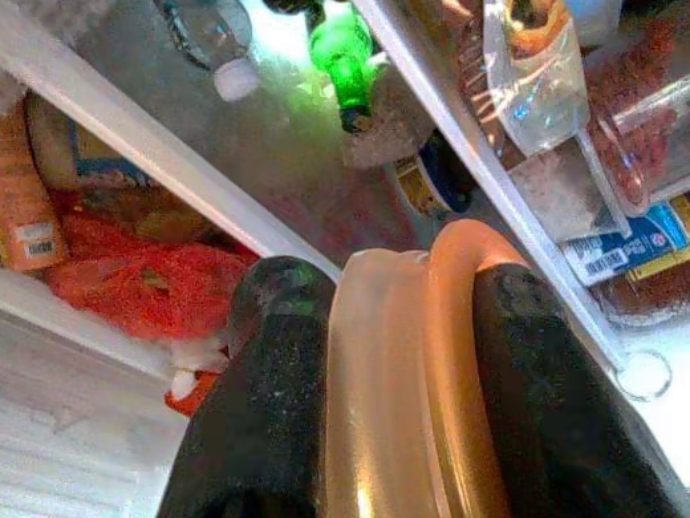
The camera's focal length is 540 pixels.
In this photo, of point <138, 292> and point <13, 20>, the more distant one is point <138, 292>.
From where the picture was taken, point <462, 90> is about 0.247 m away.
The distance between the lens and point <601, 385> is 0.062 m.
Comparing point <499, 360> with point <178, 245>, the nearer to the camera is point <499, 360>.
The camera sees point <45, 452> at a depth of 0.662 m.
